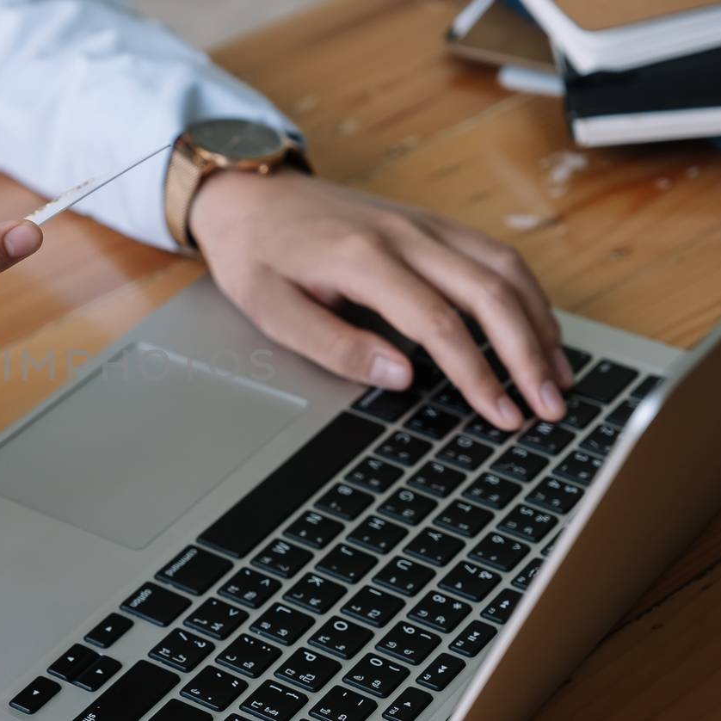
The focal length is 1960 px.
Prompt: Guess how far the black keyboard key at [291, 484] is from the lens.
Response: 68.7 centimeters

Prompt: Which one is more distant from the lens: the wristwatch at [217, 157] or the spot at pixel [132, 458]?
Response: The wristwatch at [217, 157]

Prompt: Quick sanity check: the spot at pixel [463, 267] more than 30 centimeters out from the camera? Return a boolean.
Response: True

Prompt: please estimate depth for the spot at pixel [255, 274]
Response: 77.7 centimeters

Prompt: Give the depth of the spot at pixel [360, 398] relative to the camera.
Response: 73.3 centimeters

